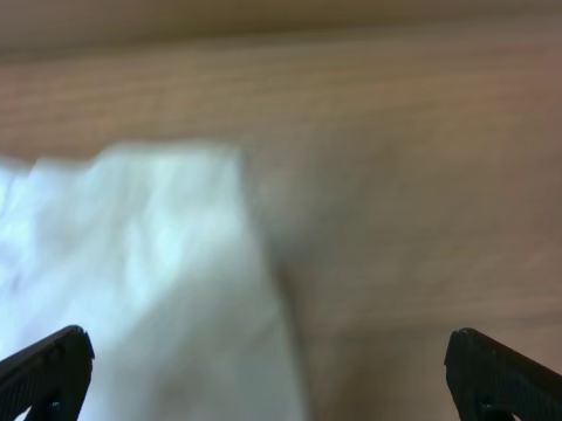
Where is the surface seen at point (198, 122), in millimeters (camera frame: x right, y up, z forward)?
(-47, 50, 214)

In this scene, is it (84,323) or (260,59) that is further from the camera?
(260,59)

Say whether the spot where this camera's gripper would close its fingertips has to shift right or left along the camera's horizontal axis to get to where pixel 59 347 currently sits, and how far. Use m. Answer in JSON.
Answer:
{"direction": "left", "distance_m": 0.044}

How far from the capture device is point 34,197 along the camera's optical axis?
0.668ft

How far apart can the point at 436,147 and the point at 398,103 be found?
3.3cm

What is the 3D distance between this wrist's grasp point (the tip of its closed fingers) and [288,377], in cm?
11.7

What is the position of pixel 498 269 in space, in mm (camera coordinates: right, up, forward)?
(120, -33, 213)

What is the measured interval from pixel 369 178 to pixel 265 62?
9.0 cm

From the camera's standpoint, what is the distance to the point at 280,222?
0.687ft

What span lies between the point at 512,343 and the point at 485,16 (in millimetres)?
191

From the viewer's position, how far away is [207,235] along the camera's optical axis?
206 millimetres

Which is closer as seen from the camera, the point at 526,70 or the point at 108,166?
the point at 108,166

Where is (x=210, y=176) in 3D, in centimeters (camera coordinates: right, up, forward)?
(-4.0, 1.9, 21.0)

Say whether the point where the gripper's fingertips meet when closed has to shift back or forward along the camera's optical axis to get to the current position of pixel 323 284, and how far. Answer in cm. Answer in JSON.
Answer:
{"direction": "forward", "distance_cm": 11.2}

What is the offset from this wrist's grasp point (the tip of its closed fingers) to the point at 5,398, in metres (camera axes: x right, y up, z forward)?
(-0.044, 0.002, -0.031)

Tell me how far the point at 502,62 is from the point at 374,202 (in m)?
0.118

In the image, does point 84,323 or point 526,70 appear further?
point 526,70

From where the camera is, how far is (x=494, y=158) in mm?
221

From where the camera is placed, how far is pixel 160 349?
19.7 cm

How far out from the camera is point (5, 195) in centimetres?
20.3

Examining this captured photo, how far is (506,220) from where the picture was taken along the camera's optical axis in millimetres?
217

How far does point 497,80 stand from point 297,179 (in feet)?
0.440

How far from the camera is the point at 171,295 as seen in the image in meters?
0.201

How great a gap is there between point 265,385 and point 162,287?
0.246 feet

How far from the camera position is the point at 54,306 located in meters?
0.197
